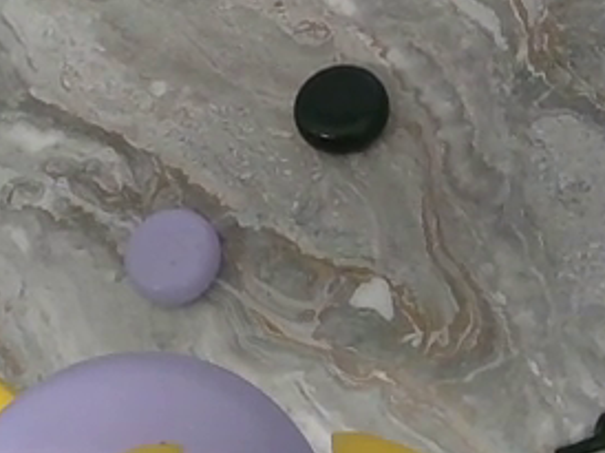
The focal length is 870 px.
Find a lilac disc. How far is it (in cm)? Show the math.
Pixel: (173, 246)
Edges: (173, 211), (173, 306)
Size in the image = 306 − 211 = 95 px
True size ≈ 4.7 cm
Depth = focal length × true size ÷ size in the image = 870 × 4.7 ÷ 95 = 43.0 cm
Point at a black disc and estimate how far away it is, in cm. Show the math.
Pixel: (341, 107)
Edges: (303, 136), (380, 84)
Size in the image = √((380 − 303)² + (136 − 84)²) = 93 px
True size ≈ 4.7 cm
Depth = focal length × true size ÷ size in the image = 870 × 4.7 ÷ 93 = 44.0 cm
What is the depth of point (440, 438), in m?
0.372
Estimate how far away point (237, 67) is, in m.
0.492
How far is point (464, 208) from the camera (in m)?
0.416
